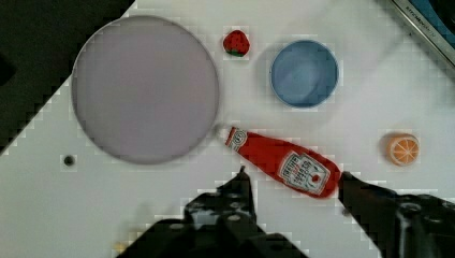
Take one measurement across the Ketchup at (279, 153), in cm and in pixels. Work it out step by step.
Physical size ~ 5.8 cm
Edge pixels: (269, 174), (286, 142)
Apparent size = sqrt((286 - 269)**2 + (174 - 142)**2) = 36 px
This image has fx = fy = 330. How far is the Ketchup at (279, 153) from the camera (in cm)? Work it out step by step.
Depth = focal length * physical size / apparent size = 330 * 5.8 / 36 = 53.2 cm
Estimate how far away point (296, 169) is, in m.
0.515
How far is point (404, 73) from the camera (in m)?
0.559
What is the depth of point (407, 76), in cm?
55.9
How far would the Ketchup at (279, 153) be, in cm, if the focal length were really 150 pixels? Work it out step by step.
Depth = focal length * physical size / apparent size = 150 * 5.8 / 36 = 24.2 cm
